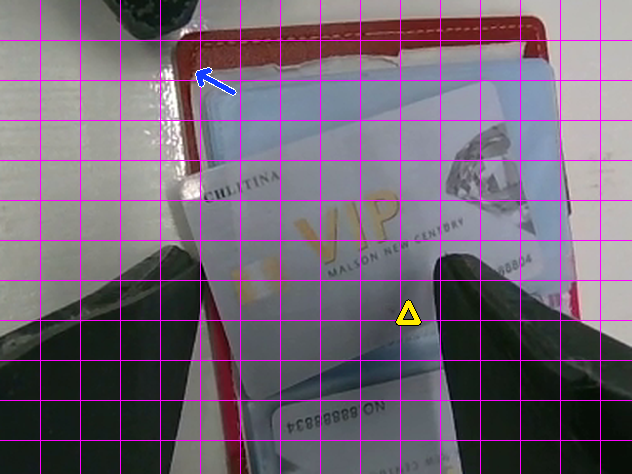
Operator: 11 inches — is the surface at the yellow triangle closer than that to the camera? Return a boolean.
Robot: true
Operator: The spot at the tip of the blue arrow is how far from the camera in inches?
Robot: around 6.0 inches
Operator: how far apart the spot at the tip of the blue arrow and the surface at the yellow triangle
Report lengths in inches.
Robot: around 3.0 inches
